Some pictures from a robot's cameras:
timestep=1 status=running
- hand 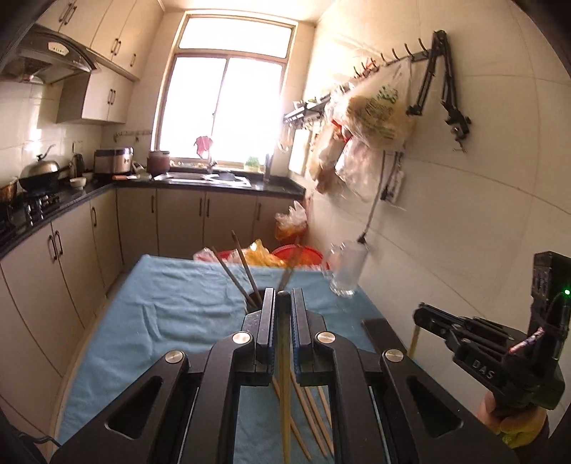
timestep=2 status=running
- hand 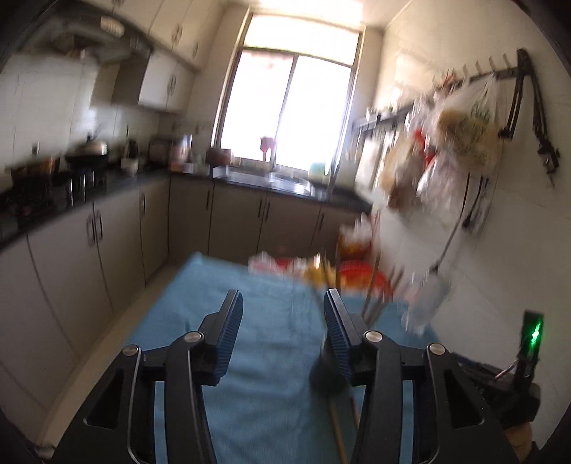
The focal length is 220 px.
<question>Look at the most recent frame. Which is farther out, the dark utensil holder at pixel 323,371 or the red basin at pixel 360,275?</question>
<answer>the red basin</answer>
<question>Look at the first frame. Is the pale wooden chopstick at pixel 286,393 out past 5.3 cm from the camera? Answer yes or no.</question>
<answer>yes</answer>
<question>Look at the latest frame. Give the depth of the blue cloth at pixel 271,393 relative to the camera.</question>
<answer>27.9 cm</answer>
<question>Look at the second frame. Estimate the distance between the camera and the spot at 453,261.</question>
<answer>58.8 cm</answer>
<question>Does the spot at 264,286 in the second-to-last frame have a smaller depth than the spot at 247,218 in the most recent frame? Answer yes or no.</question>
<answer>yes</answer>
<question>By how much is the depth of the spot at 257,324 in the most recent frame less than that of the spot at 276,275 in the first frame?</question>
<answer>25.4 cm</answer>
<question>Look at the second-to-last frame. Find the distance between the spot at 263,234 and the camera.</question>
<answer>165.9 cm</answer>
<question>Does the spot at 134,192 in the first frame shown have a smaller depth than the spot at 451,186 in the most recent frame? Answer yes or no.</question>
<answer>no</answer>
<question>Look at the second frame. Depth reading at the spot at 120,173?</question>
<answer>107.7 cm</answer>
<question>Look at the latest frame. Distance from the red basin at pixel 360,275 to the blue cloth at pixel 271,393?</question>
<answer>80.9 cm</answer>
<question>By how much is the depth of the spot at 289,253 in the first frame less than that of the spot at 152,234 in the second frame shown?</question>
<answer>17.7 cm</answer>
